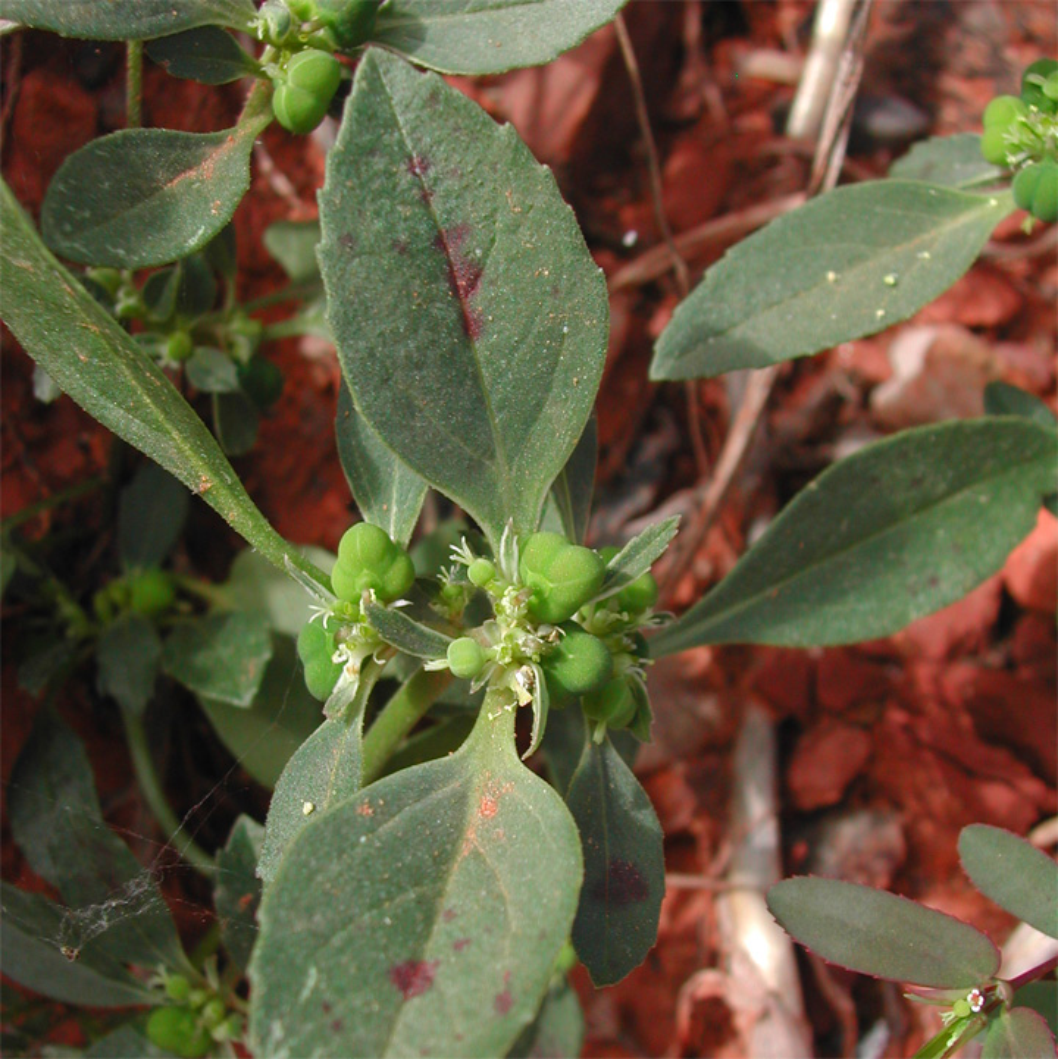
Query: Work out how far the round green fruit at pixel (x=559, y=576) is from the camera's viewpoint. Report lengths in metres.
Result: About 0.074 metres.
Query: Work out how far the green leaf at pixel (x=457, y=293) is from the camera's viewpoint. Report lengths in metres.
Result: About 0.078 metres.
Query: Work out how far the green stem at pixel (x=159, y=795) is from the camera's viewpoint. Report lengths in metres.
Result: About 0.106 metres.
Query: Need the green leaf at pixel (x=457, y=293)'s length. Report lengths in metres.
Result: Somewhere around 0.024 metres.
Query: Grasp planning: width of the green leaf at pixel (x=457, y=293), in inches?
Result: Around 0.5 inches, I'd say.
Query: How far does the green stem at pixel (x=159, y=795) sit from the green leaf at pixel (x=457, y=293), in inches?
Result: The distance is about 1.8 inches.
